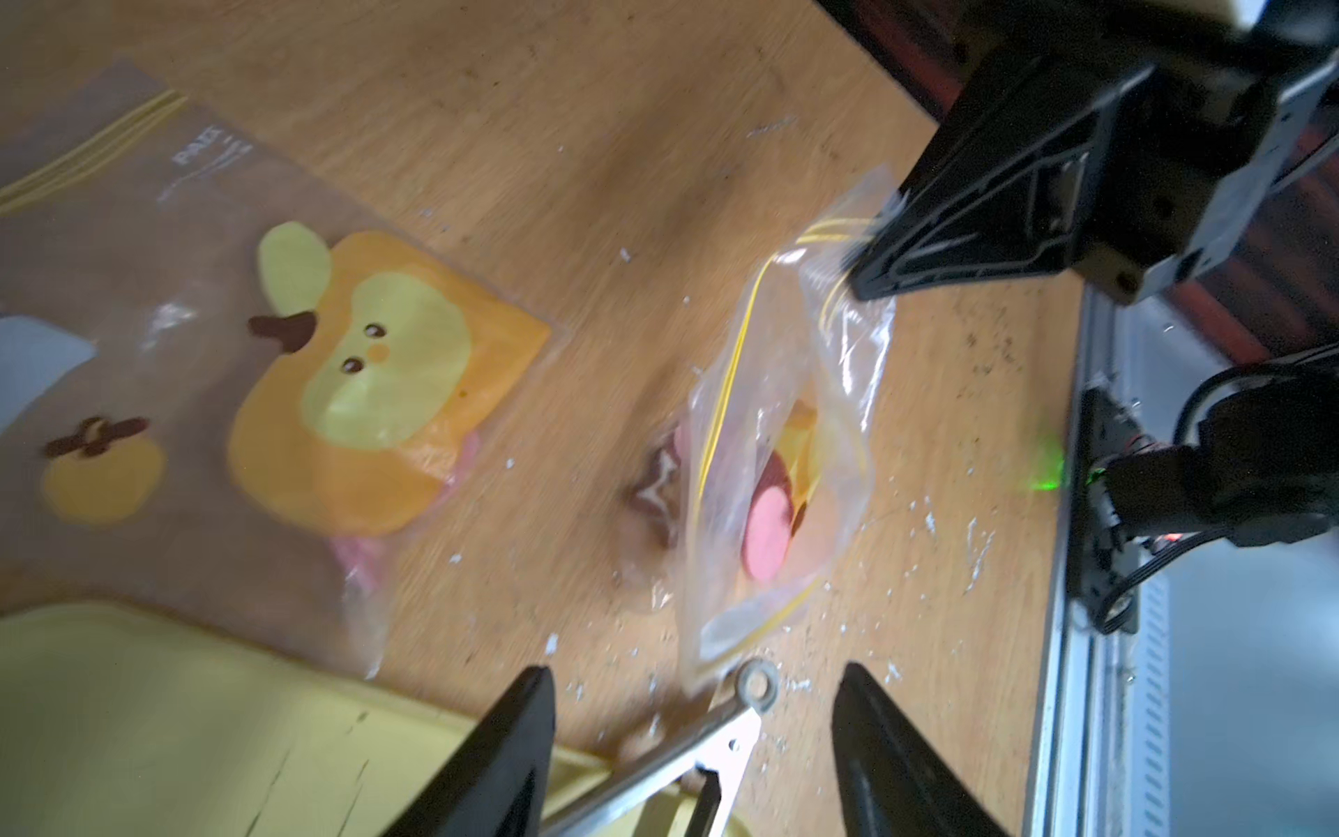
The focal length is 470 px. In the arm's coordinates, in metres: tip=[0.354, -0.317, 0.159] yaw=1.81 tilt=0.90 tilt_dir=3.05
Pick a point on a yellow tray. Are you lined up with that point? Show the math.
Yellow tray: pixel (164, 730)
Going straight down, the gripper lands at: (569, 649)
Offset right in the image ≈ -0.137 m
Offset up in the image ≈ -0.020 m
Image right, in the arm's axes = (cos(yaw), sin(yaw)) = (cos(1.81), sin(1.81)) = (-0.237, 0.972)
Image up, in the arm's axes = (-sin(yaw), cos(yaw)) = (-0.972, -0.237)
Move = offset right × image right + offset up × image up = -0.137 × (-0.237, 0.972) + (-0.020) × (-0.972, -0.237) = (0.052, -0.128) m
Target = tip + move = (0.354, -0.317) + (0.052, -0.128) = (0.406, -0.445) m
Length of the move = √(0.052² + (-0.128)²) = 0.138 m
Lined up (within 0.02 m)? 0.138 ≥ 0.02, so no
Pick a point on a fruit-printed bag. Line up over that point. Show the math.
Fruit-printed bag: pixel (258, 373)
Going straight down, the gripper lands at: (569, 649)
Offset right in the image ≈ -0.135 m
Offset up in the image ≈ 0.099 m
Image right, in the arm's axes = (cos(yaw), sin(yaw)) = (cos(1.81), sin(1.81)) = (-0.237, 0.972)
Image up, in the arm's axes = (-sin(yaw), cos(yaw)) = (-0.972, -0.237)
Move = offset right × image right + offset up × image up = -0.135 × (-0.237, 0.972) + 0.099 × (-0.972, -0.237) = (-0.064, -0.155) m
Target = tip + move = (0.354, -0.317) + (-0.064, -0.155) = (0.290, -0.472) m
Length of the move = √((-0.064)² + (-0.155)²) = 0.168 m
Already lined up (within 0.02 m)? 0.168 ≥ 0.02, so no
